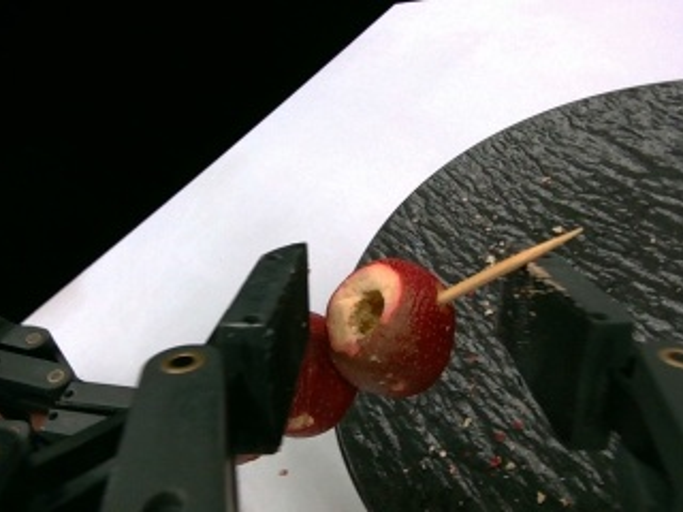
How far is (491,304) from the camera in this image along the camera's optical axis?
178mm

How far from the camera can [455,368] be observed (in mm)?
166

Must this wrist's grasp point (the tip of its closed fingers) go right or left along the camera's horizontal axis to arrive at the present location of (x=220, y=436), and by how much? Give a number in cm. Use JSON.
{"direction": "left", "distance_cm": 3.1}

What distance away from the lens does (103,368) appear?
328 mm

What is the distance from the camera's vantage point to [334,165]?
347mm

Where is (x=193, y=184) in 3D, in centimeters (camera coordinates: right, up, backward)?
(-14.5, 7.1, -46.8)

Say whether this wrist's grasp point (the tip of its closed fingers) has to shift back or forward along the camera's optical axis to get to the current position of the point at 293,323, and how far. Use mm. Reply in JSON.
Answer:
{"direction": "back", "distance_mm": 22}

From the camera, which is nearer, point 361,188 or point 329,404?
point 329,404

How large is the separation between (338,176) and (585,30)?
0.188m

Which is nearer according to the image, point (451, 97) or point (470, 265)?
point (470, 265)

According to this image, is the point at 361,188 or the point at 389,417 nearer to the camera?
the point at 389,417

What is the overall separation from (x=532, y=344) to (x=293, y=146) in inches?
13.74

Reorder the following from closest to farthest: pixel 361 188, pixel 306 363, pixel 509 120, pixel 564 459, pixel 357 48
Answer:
pixel 306 363 → pixel 564 459 → pixel 509 120 → pixel 361 188 → pixel 357 48

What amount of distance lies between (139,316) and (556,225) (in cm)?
29.4

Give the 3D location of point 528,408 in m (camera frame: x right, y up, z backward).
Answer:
(0.060, -0.049, -0.144)

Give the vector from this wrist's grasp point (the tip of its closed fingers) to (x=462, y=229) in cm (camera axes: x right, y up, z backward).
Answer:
(3.8, 1.8, -9.5)

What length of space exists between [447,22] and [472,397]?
0.366 m

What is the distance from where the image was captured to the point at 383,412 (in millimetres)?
163

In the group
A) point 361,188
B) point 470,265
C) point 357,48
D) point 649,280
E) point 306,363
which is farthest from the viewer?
point 357,48

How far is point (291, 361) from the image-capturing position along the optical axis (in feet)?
0.282

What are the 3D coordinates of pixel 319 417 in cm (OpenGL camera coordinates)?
(-0.5, -3.6, -10.4)

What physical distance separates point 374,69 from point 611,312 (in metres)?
0.398

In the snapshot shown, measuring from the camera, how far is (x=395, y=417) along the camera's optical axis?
16.0 centimetres

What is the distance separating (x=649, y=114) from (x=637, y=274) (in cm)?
7.7

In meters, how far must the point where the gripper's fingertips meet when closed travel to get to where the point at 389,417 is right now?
0.070

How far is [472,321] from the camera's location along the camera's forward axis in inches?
6.94

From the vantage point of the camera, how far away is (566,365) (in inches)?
2.94
